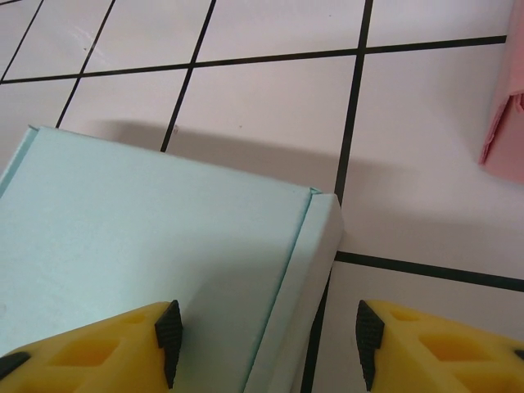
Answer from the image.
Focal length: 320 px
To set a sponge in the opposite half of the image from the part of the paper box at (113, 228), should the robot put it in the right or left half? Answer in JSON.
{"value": "right"}

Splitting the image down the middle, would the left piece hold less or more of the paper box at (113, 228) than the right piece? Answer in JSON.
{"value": "more"}

